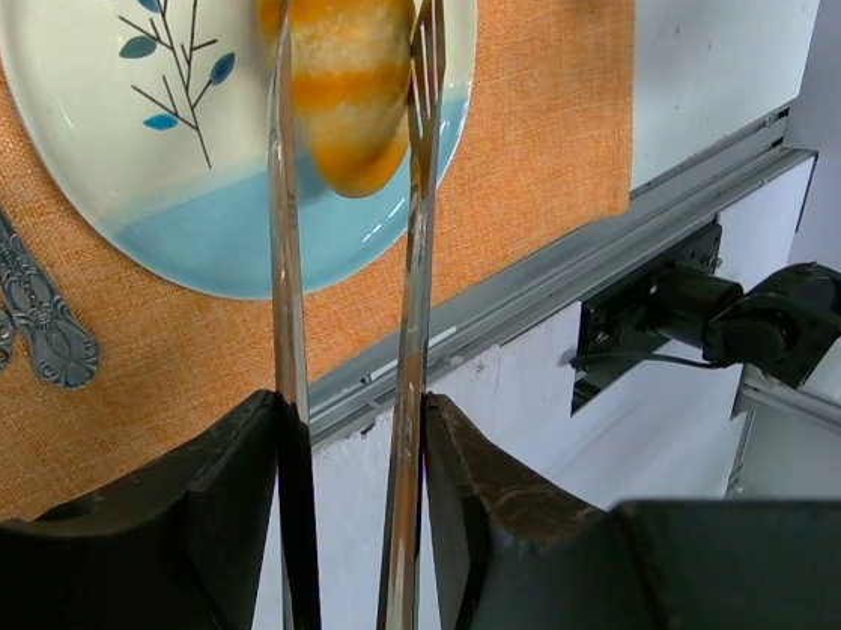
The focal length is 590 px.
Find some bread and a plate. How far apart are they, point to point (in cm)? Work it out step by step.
Bread: pixel (348, 80), depth ≈ 21.2 cm
Plate: pixel (130, 140), depth ≈ 21.9 cm
Difference across the image ≈ 8.4 cm
Depth difference = 21.9 − 21.2 = 0.7 cm
Total distance = √(difference across the image² + depth difference²) = √(8.4² + 0.7²) = 8.4 cm
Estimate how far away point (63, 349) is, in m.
0.24
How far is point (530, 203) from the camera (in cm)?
37.3
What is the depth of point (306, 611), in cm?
12.5
